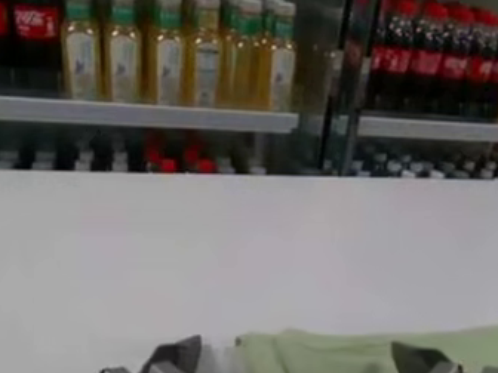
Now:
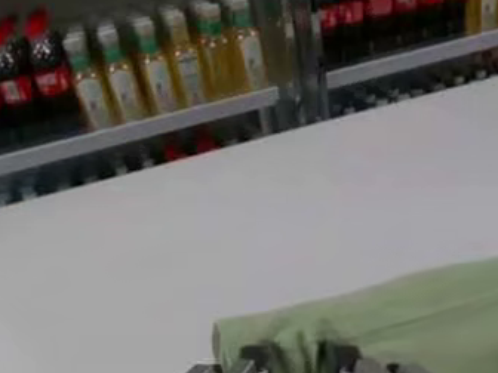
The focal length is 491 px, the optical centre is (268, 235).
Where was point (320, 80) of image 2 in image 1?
[351, 125]
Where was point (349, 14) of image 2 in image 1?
[395, 61]
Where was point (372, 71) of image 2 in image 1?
[401, 130]
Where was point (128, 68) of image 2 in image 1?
[135, 38]
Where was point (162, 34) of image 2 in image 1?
[186, 13]
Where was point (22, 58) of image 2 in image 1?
out of view
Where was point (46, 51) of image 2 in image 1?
out of view
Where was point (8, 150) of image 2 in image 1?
out of view
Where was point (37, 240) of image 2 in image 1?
out of view
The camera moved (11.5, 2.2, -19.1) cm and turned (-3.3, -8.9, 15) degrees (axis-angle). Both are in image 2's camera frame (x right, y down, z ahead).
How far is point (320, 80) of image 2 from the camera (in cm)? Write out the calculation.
Match in image 1: (351, 125)
Lens distortion: small
With the camera's turn undone = (351, 125) rotated by (3.3, 8.9, -15) degrees = (396, 62)
Parallax in x = 396 - 320 = 76 px
Pixels from centre = 396 - 268 = 128 px
Depth = (focal length * move right - pixels from centre * move ahead) / parallax = (491 * 11.5 - 128 * (-19.1)) / 76 = (5646.5 - (-2444.8)) / 76 = 8091.3 / 76 = 106.5 cm
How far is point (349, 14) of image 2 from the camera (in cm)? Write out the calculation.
Match in image 1: (395, 61)
Lens distortion: small
With the camera's turn undone = (395, 61) rotated by (3.3, 8.9, -15) degrees = (426, -20)
Parallax in x = 426 - 349 = 77 px
Pixels from centre = 426 - 268 = 158 px
Depth = (focal length * move right - pixels from centre * move ahead) / parallax = (491 * 11.5 - 158 * (-19.1)) / 77 = (5646.5 - (-3017.8)) / 77 = 8664.3 / 77 = 112.5 cm
